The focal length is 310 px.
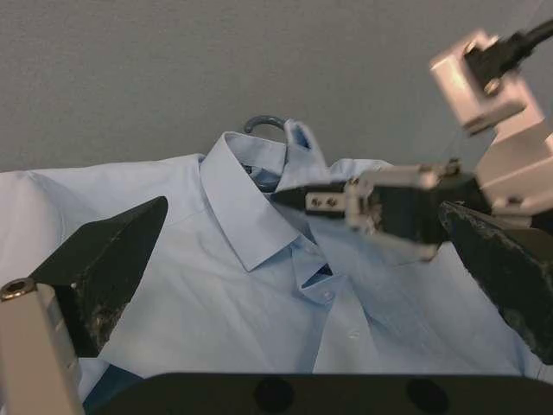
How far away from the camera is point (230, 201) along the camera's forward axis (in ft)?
0.889

